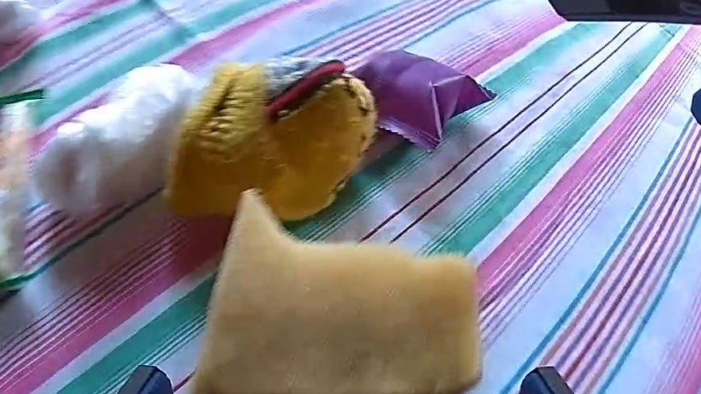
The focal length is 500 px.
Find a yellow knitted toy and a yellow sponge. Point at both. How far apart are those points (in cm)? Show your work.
Yellow knitted toy: pixel (285, 129), depth ≈ 16.0 cm
Yellow sponge: pixel (335, 329), depth ≈ 12.0 cm
Gap across the image ≈ 6.0 cm
Depth gap = 16.0 − 12.0 = 4.0 cm
Total distance = √(gap across the image² + depth gap²) = √(6.0² + 4.0²) = 7.2 cm
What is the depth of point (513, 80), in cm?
24.9
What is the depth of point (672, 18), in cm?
8.5
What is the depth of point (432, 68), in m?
0.20
